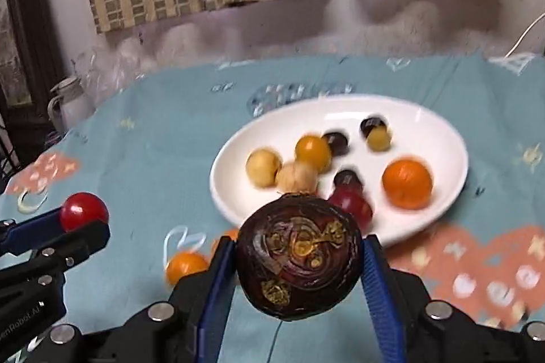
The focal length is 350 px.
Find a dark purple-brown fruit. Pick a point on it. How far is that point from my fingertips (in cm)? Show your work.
Where the fingertips would meet: pixel (304, 253), depth ≈ 12.9 cm
Dark purple-brown fruit: pixel (299, 257), depth ≈ 10.9 cm
Forward = object depth − fingertip depth = 10.9 − 12.9 = -2.0 cm
Right of the fingertips ≈ -0.2 cm
Down from the fingertips ≈ -0.4 cm
Straight-line distance = √(forward² + right² + down²) = √((-2.0)² + (-0.2)² + (-0.4)²) = 2.0 cm
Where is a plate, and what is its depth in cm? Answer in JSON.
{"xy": [238, 200], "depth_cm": 33.7}
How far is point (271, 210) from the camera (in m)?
0.122
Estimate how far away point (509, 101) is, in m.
0.422
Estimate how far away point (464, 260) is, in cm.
24.6
